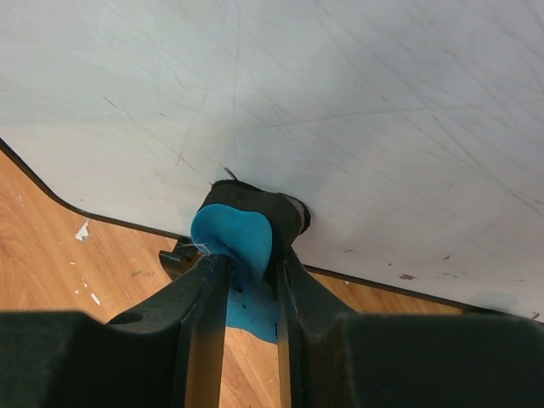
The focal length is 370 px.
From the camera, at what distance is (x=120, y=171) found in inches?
5.80

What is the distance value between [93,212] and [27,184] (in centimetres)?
7.4

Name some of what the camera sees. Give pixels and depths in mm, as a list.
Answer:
- small blue eraser [239, 239]: 119 mm

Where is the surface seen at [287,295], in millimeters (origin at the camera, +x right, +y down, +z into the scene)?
(4, 23, 92)

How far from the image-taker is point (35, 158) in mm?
155

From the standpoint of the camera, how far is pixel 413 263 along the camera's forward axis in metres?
0.150

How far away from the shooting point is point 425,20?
0.069 metres

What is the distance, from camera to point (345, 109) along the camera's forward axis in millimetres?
92

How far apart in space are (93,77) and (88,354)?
0.096 meters

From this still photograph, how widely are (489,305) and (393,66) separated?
0.137 metres

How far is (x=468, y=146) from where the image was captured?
0.298 feet

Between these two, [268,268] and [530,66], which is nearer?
[530,66]

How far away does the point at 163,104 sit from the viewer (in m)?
0.107

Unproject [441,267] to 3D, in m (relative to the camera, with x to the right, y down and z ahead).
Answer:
(0.068, 0.026, 0.148)

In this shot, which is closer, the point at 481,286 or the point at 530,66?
the point at 530,66

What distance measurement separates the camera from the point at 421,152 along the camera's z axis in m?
0.097

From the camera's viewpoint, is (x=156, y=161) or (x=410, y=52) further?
(x=156, y=161)

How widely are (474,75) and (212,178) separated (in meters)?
0.088
